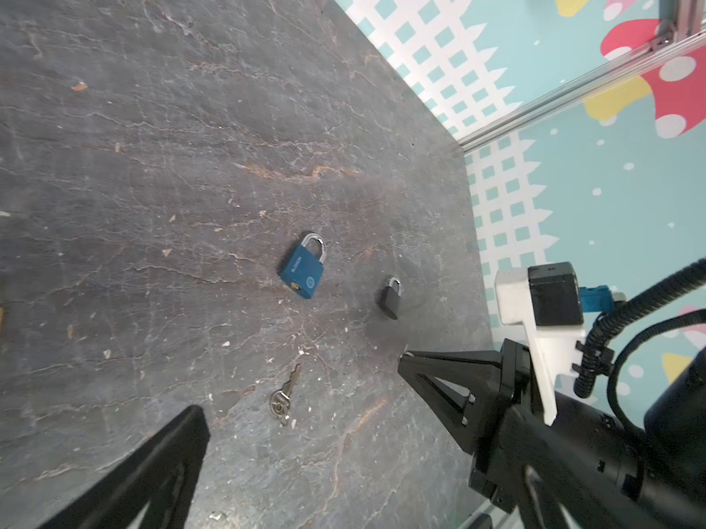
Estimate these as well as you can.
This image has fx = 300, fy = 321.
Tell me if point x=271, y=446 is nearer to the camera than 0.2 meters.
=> no
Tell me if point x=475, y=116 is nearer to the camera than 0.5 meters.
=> no
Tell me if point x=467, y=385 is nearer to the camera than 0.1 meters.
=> no
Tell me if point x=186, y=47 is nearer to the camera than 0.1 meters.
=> no
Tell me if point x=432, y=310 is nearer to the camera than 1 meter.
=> yes
